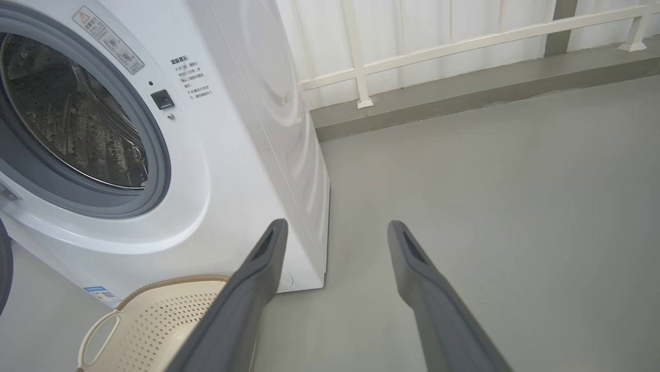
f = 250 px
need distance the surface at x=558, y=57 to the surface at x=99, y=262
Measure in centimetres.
170.6 centimetres
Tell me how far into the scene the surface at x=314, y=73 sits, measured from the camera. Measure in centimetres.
110.1 centimetres
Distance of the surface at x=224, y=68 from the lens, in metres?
0.297 metres
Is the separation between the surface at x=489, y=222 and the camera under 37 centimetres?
no
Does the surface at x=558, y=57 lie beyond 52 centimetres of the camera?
yes
